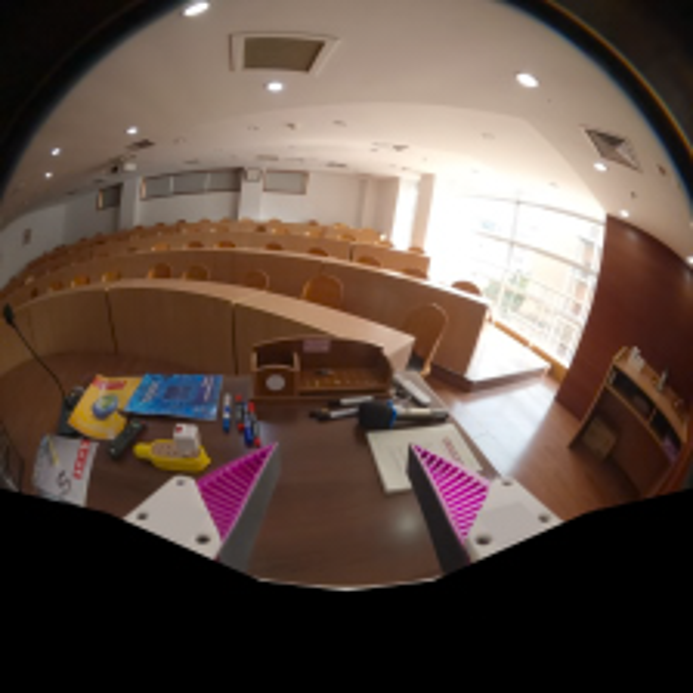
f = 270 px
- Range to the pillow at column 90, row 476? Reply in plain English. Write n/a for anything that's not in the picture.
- n/a
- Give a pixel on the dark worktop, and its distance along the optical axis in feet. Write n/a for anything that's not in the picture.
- column 326, row 512, 1.5 feet
